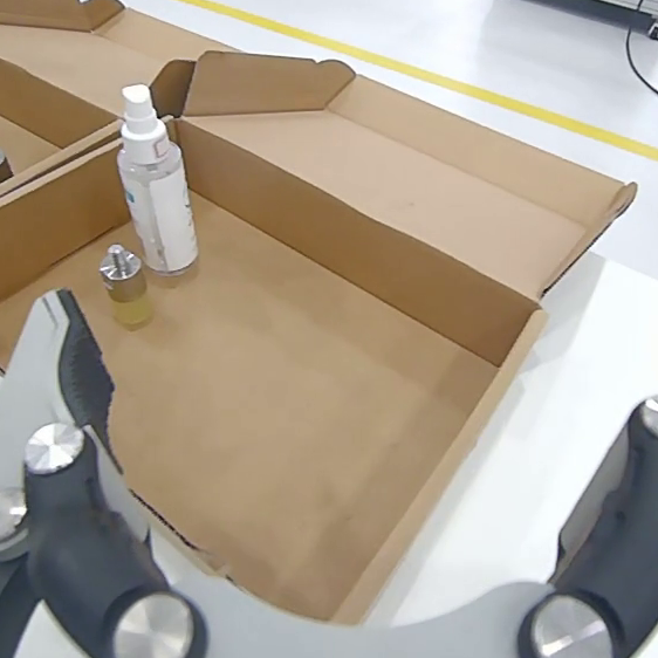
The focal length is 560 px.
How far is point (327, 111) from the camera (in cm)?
60.1
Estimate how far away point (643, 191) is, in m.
1.650
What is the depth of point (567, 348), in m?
0.406
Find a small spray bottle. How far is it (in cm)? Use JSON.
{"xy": [150, 163], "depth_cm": 34.6}
